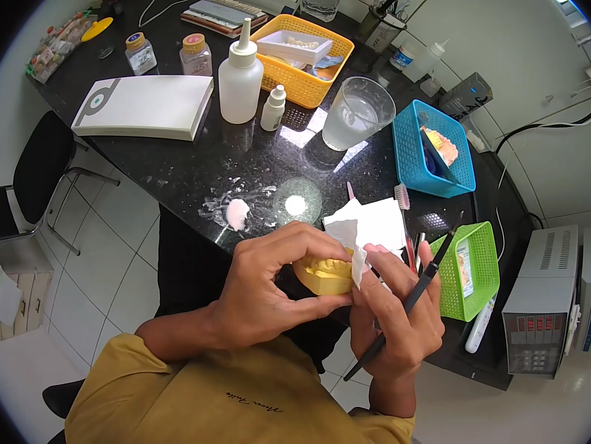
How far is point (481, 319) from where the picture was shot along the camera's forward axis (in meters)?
0.337

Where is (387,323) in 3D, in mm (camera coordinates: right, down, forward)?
(61, 68, 132)

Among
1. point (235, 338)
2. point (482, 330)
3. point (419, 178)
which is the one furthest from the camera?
point (482, 330)

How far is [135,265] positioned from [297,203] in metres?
0.784

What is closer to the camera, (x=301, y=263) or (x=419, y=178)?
(x=301, y=263)

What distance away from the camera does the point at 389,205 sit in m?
0.288

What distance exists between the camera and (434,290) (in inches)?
6.50

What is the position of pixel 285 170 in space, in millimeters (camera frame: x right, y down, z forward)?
(-12, -63, 274)

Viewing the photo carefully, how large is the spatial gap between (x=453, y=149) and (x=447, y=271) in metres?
0.216

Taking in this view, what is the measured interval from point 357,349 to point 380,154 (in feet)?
0.883

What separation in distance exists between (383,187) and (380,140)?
78mm

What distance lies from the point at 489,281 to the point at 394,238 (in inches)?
9.52

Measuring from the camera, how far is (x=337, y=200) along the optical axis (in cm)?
28.5

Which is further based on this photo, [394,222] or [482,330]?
[482,330]

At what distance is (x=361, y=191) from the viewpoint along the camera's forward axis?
0.294m

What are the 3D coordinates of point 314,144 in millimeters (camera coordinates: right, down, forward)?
(25, -103, 290)

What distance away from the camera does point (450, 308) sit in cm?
26.7

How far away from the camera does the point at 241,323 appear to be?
0.527ft

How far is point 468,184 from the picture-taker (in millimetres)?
295

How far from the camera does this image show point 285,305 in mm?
168

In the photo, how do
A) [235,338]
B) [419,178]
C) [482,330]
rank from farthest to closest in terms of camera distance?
[482,330], [419,178], [235,338]

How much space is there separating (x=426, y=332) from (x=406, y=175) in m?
0.226
